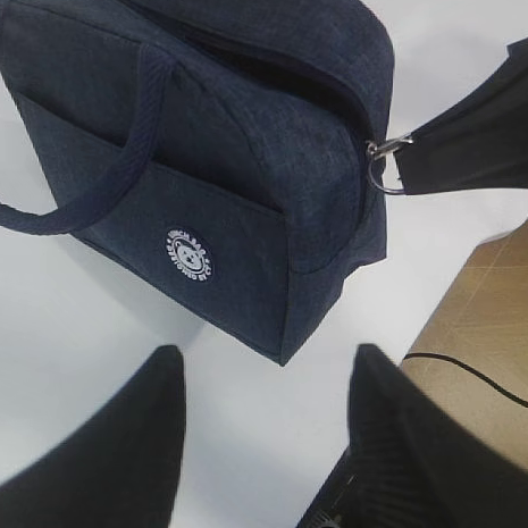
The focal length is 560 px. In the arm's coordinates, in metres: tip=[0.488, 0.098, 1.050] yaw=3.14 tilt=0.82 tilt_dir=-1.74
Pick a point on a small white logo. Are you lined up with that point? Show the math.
Small white logo: at (190, 256)
Spot straight below the gripper: (187, 470)
Offset right in the picture: about -0.013 m
Offset up in the picture: about 0.093 m
Picture right, in the arm's axes = (cos(yaw), sin(yaw)) = (cos(3.14), sin(3.14)) = (-1.000, 0.002)
Picture up, in the arm's axes = (-sin(yaw), cos(yaw)) = (-0.002, -1.000)
Move = offset right * picture right + offset up * picture up = -0.013 * (-1.000, 0.002) + 0.093 * (-0.002, -1.000) = (0.013, -0.093) m
Target = tip + move = (0.488, 0.098) + (0.013, -0.093) = (0.501, 0.005) m
Distance to move = sqrt(0.013^2 + (-0.093)^2) = 0.094 m
Lined up (within 0.02 m)? 0.094 >= 0.02, so no
